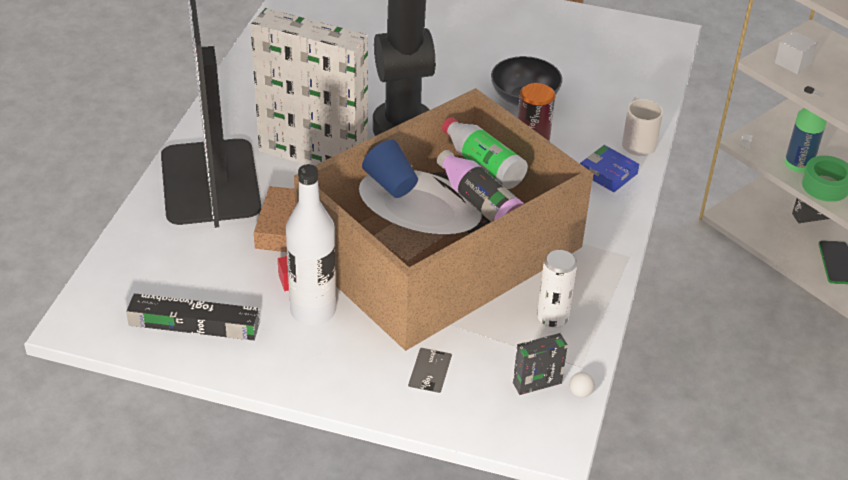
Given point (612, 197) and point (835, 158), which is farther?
point (835, 158)

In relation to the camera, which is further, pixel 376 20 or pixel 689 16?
pixel 689 16

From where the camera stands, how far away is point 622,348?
309.4 cm

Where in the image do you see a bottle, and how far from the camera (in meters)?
(486, 152), 2.274 meters

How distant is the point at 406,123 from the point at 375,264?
32.1 centimetres

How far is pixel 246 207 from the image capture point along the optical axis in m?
2.393

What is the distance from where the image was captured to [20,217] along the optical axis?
3.356 meters

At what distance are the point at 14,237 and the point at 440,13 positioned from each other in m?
1.226

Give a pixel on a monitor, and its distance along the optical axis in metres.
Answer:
[191, 157], 2.490 metres

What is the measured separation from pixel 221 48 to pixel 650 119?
5.674ft

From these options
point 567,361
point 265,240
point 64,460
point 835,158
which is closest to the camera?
point 567,361

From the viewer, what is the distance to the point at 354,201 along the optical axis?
2336mm

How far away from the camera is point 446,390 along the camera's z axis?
2.108 m

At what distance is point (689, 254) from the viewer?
333.2 cm

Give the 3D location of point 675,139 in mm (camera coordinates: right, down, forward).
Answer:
(689, -275, 3667)

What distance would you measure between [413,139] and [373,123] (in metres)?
0.225

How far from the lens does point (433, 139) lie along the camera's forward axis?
7.827 ft

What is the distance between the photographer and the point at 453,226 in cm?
221.2

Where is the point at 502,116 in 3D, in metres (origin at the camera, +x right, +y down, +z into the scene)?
(0.138, -0.217, 2.354)
